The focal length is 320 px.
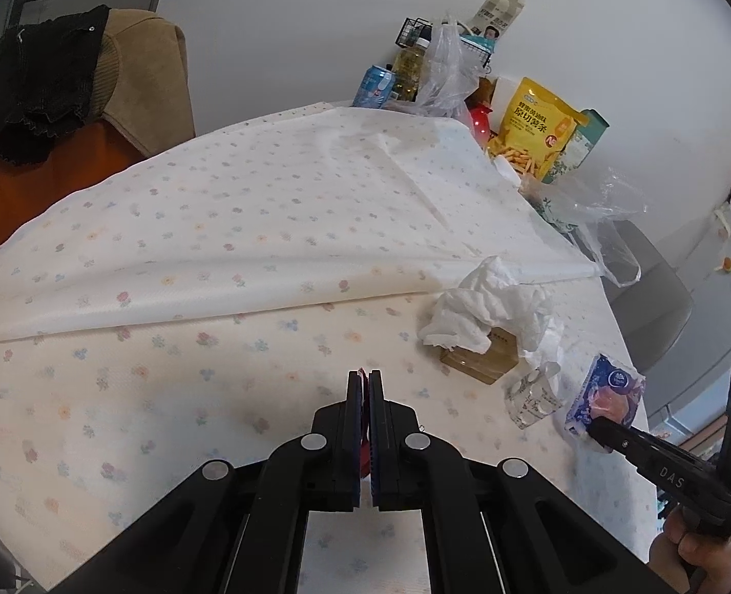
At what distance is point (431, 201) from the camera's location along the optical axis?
382mm

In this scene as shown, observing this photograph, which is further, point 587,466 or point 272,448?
point 587,466

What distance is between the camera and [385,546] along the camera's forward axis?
11.3 cm

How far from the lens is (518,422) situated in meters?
0.192

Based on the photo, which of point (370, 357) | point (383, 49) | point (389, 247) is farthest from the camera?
point (383, 49)

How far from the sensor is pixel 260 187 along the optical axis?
25.8 centimetres

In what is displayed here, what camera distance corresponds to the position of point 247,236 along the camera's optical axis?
0.211m

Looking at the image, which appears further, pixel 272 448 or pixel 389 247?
pixel 389 247

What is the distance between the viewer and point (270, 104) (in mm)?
994

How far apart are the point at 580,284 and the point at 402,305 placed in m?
0.410

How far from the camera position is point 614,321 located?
43.5cm

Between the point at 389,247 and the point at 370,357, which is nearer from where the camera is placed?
the point at 370,357

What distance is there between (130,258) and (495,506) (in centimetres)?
21.5

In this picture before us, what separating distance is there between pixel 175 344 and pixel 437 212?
0.304 meters

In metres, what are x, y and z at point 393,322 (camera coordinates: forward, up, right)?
(0.213, -0.017, 0.019)

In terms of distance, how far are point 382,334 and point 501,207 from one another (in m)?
0.408

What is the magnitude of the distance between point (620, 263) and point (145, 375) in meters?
0.743

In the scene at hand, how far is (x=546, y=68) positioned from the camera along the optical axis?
2.210ft

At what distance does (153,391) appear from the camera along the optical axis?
12.0 cm

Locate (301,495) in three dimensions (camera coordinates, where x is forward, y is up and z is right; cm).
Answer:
(6.1, -4.5, -1.4)

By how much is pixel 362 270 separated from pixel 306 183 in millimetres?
143

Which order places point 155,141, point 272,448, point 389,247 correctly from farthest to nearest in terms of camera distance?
point 155,141
point 389,247
point 272,448

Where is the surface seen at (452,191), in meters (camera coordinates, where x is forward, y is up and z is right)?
(0.443, 0.158, 0.131)
